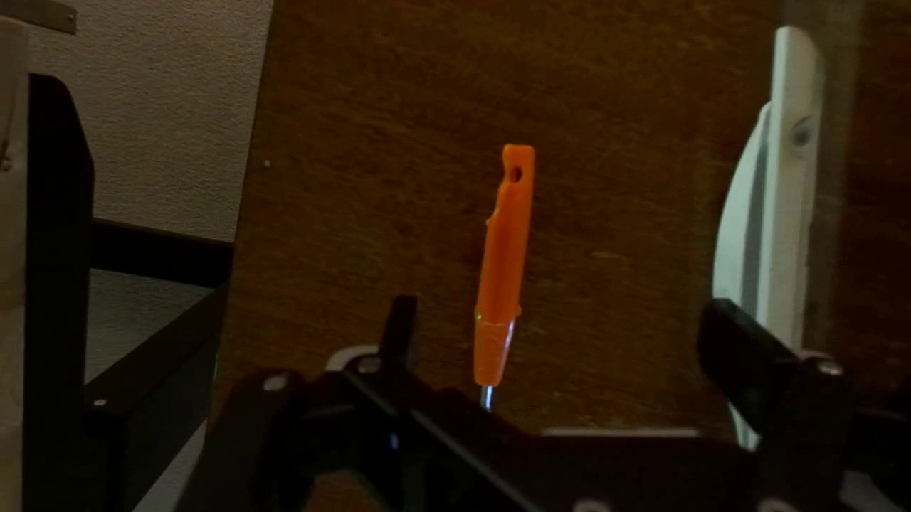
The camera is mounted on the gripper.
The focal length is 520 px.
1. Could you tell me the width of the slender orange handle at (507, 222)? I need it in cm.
1.7
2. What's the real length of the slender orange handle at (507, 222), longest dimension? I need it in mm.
106
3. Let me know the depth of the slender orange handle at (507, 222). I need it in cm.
21.6
